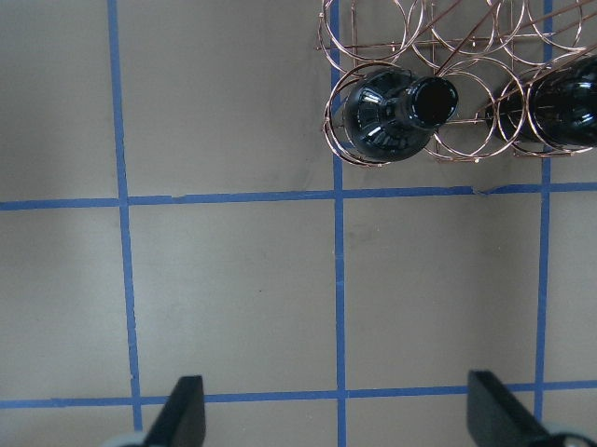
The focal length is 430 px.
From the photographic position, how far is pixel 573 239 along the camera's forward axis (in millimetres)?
498

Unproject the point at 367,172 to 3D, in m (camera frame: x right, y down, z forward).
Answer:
(0.071, -0.054, 0.487)

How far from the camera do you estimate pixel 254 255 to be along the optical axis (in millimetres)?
495

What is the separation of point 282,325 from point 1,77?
418mm

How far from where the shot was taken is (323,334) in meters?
0.506

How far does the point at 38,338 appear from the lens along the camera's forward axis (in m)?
0.503

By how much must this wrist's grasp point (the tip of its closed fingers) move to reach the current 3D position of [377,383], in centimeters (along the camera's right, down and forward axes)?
(7.6, 13.4, 35.3)

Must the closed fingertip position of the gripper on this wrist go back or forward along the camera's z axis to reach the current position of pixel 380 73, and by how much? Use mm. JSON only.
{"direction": "forward", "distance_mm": 160}

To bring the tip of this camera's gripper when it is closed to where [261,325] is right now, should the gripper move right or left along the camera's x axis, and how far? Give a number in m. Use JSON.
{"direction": "left", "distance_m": 0.060}

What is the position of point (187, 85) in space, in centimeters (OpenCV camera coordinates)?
(-12.9, -15.0, 47.5)

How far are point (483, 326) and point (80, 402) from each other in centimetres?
48.7

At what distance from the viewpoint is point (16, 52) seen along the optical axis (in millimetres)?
469

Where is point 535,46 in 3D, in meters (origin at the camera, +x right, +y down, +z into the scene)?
(0.257, -0.194, 0.475)

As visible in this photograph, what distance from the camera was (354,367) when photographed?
51.0 cm

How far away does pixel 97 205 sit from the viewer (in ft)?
1.599

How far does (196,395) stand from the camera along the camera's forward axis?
0.439 ft

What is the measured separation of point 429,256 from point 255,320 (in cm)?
21.6

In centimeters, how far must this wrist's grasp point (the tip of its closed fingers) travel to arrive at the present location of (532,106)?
32.7

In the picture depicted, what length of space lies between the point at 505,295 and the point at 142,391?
17.43 inches

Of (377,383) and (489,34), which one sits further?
(377,383)

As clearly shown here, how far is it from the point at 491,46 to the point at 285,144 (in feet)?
0.758

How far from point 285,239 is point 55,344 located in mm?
298

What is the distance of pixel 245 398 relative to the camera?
1.684ft

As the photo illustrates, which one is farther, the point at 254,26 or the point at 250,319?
the point at 250,319

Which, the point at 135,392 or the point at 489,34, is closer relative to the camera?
the point at 489,34
